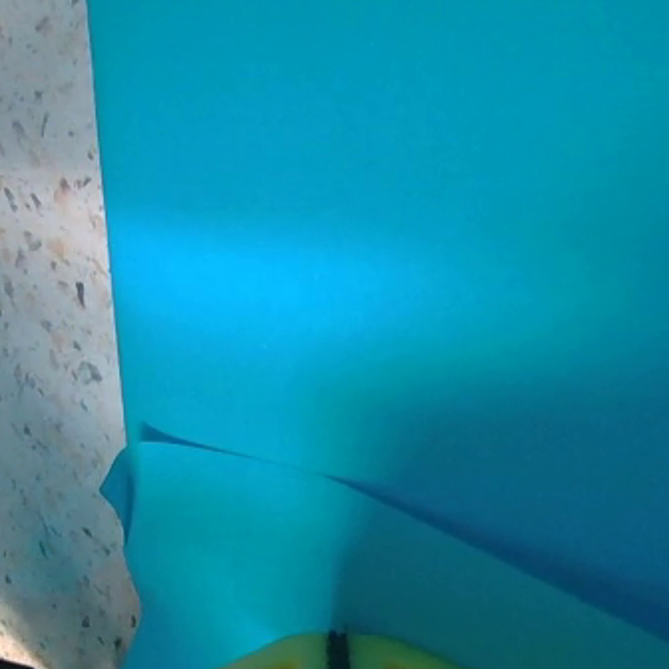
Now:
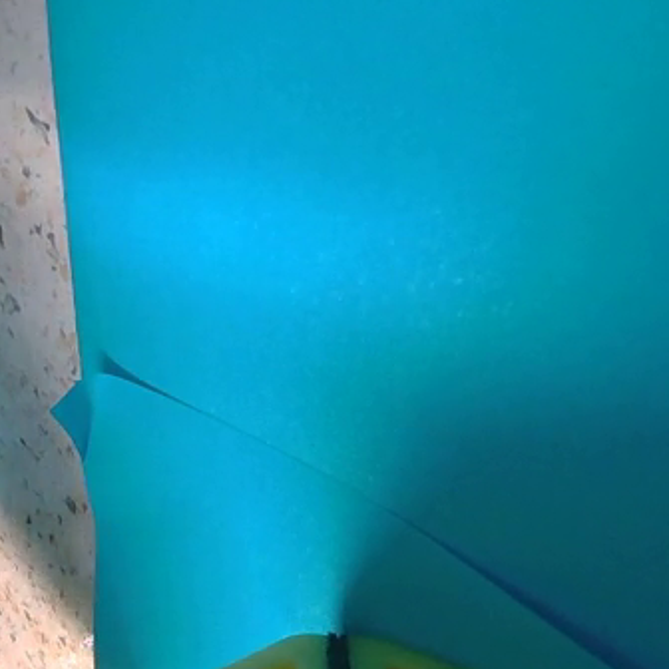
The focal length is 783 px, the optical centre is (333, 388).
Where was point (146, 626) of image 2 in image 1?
out of view
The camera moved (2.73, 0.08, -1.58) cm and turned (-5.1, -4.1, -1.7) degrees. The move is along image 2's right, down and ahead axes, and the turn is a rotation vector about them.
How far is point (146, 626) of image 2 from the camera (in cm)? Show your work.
Match in image 1: out of view, so can't triangulate
Estimated depth ≈ 13.0 cm
